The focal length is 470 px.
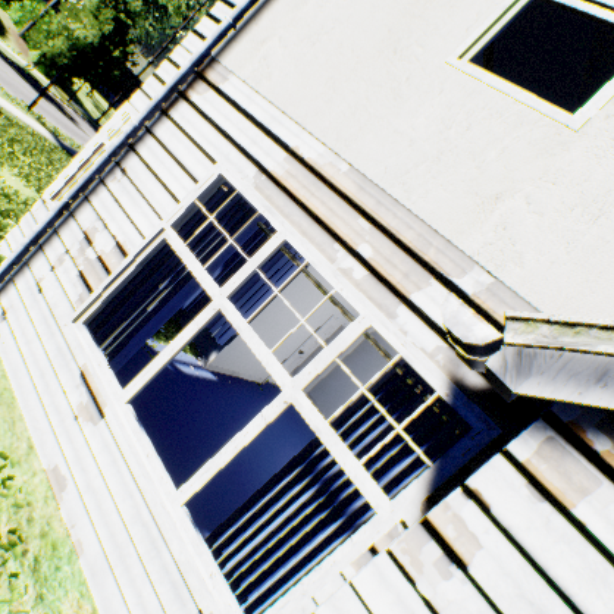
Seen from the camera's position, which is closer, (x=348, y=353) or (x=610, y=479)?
(x=610, y=479)

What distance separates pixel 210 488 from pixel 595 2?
18.9ft

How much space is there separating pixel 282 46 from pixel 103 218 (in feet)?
7.52

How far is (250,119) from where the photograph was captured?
12.9 feet

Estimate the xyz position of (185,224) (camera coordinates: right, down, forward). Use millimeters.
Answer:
(-1131, -776, 4189)

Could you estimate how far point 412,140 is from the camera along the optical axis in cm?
340

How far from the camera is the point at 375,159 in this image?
11.3 ft

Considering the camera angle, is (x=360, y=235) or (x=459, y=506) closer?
(x=459, y=506)

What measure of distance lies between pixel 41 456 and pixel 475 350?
355cm

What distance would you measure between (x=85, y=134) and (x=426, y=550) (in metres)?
30.3

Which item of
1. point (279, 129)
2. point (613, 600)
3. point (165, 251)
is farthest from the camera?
point (165, 251)

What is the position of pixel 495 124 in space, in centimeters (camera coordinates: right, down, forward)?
(123, -123, 323)

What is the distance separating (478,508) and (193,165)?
3.31 meters

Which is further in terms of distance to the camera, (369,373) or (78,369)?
(369,373)

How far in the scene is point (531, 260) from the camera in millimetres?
2959

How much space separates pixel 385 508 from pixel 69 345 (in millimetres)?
2915

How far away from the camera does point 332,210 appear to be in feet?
11.4

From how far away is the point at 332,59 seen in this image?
381 centimetres

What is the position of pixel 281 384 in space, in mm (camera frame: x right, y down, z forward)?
(-198, 524, 3323)

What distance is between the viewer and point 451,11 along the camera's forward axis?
354 centimetres

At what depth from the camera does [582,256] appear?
288 cm

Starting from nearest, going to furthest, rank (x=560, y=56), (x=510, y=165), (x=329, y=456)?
(x=510, y=165) → (x=329, y=456) → (x=560, y=56)

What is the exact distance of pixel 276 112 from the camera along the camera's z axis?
152 inches
